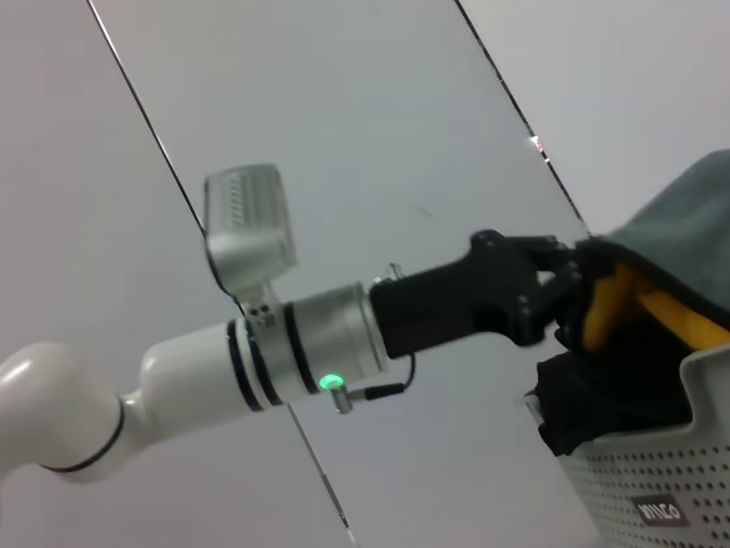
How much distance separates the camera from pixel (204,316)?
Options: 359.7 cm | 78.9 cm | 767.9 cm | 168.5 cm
78.9 cm
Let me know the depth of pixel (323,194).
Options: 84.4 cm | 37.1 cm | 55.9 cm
84.4 cm
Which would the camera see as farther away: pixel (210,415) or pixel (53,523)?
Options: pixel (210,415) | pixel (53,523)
pixel (53,523)
